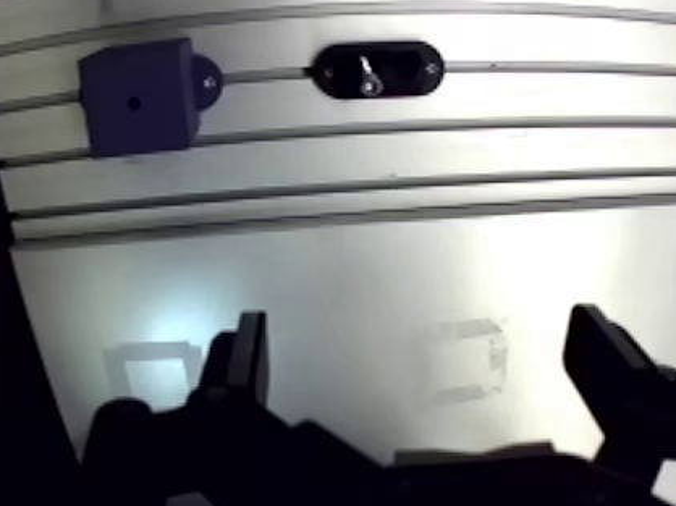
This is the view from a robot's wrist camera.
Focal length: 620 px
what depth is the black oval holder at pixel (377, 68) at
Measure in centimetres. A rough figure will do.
47 centimetres
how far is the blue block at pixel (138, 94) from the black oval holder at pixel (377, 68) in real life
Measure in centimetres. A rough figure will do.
18 centimetres
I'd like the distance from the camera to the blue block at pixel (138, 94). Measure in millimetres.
415 millimetres
